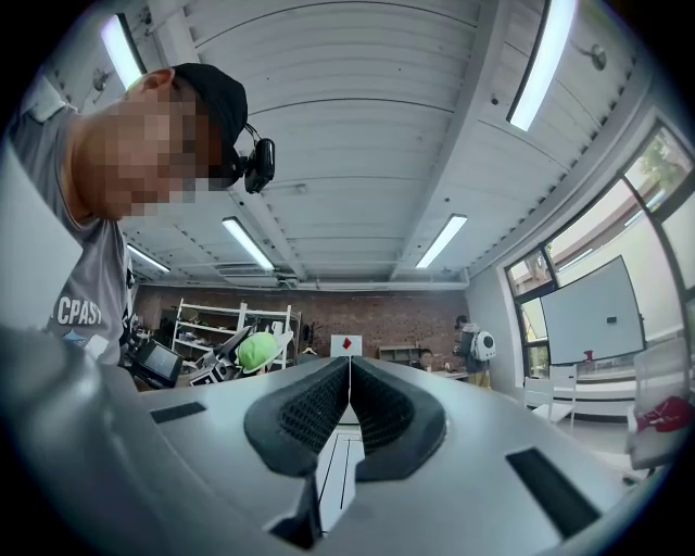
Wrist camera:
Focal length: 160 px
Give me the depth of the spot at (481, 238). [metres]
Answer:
2.297 metres
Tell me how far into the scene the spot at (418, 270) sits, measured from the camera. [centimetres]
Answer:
349.3 centimetres
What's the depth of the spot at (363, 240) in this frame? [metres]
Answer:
2.534 metres
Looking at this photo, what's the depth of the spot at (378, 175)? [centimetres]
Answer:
148.0 centimetres
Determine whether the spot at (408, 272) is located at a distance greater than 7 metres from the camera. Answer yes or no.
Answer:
No
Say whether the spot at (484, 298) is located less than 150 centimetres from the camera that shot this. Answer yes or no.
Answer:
No
